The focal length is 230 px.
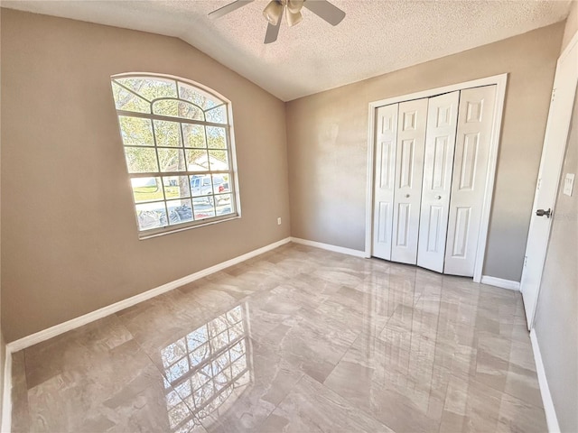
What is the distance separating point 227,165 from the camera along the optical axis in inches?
130

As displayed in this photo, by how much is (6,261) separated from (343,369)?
2643 mm

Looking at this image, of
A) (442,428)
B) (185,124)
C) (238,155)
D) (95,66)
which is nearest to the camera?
(442,428)

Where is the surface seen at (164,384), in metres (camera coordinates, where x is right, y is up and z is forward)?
(-0.81, -1.10, 1.53)

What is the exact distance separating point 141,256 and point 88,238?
0.50 m

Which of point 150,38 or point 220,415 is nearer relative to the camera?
point 220,415

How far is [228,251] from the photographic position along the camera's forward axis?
3.34 m

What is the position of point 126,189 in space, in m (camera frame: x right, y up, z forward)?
(-1.62, 0.27, 2.35)

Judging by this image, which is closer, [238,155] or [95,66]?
[95,66]

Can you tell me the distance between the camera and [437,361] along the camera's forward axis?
1.63m

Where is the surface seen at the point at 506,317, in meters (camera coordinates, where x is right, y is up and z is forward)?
(1.89, -0.88, 2.04)

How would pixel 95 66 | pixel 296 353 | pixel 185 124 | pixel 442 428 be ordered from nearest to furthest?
pixel 442 428 → pixel 296 353 → pixel 95 66 → pixel 185 124

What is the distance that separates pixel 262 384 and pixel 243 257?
2.16 metres

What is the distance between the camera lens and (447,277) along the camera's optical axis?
277 cm

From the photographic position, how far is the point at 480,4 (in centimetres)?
184

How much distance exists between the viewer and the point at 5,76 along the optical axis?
1722mm

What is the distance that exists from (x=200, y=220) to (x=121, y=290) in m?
1.11

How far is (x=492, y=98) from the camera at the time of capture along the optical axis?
2330 mm

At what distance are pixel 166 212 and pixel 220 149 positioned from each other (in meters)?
1.10

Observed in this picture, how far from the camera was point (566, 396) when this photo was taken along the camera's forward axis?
1079 millimetres

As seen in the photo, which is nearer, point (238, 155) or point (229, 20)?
point (229, 20)

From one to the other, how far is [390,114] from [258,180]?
2.02m

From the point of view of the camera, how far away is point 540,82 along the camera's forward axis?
2105 millimetres
